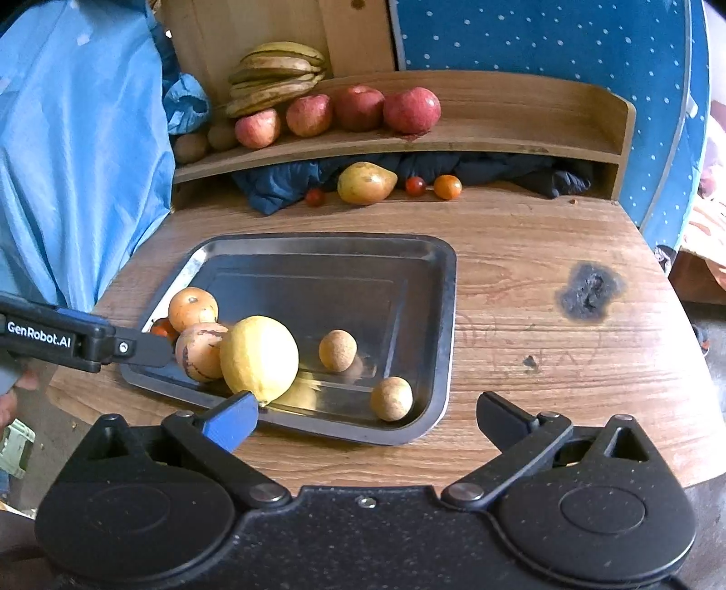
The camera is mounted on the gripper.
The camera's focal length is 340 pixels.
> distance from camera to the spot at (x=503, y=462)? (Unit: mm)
65 millimetres
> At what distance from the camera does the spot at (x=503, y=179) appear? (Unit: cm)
39.8 centimetres
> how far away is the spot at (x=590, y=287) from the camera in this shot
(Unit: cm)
26.3 centimetres
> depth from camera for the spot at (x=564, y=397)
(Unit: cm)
20.4 centimetres
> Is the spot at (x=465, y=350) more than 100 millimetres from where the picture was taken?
yes
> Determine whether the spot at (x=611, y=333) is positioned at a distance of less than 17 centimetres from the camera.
no
